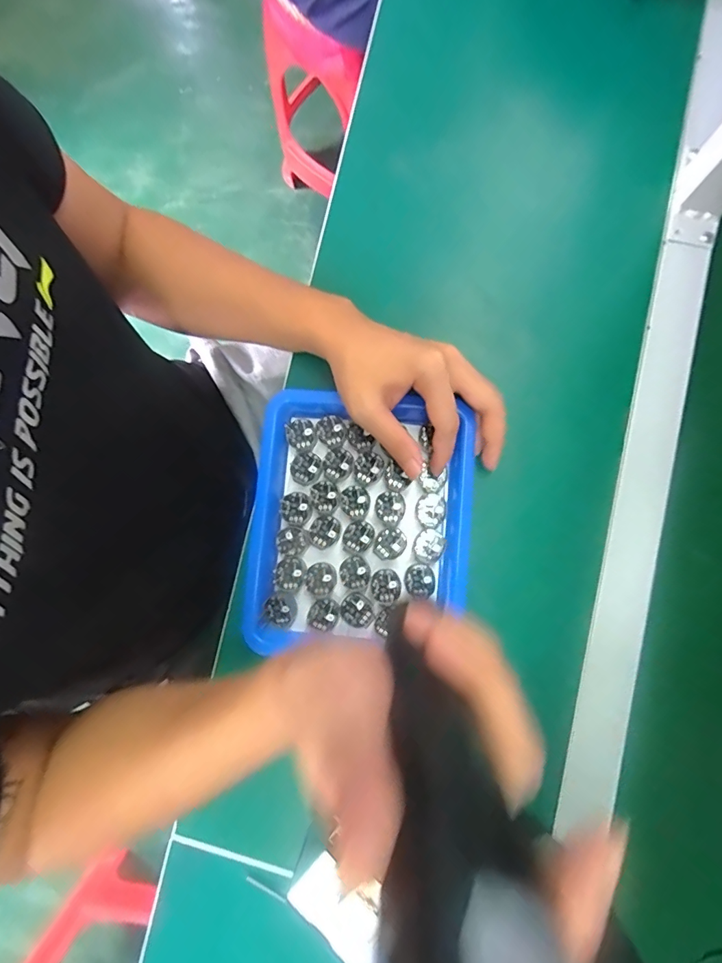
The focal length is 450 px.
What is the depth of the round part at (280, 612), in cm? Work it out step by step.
Opposite edges: (280, 591), (280, 629)
Actual size ~ 3.1 cm
Apparent size = 629 - 591 = 38 px
Depth = focal length * actual size / apparent size = 450 * 3.1 / 38 = 36.7 cm
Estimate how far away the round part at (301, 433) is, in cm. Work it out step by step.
Opposite edges: (300, 418), (300, 452)
Actual size ~ 2.9 cm
Apparent size = 452 - 418 = 34 px
Depth = focal length * actual size / apparent size = 450 * 2.9 / 34 = 38.4 cm
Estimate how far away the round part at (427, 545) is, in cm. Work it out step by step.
Opposite edges: (429, 529), (429, 564)
Actual size ~ 2.9 cm
Apparent size = 564 - 529 = 35 px
Depth = focal length * actual size / apparent size = 450 * 2.9 / 35 = 37.3 cm
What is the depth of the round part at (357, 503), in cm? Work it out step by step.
Opposite edges: (355, 485), (355, 520)
Actual size ~ 2.9 cm
Apparent size = 520 - 485 = 35 px
Depth = focal length * actual size / apparent size = 450 * 2.9 / 35 = 37.3 cm
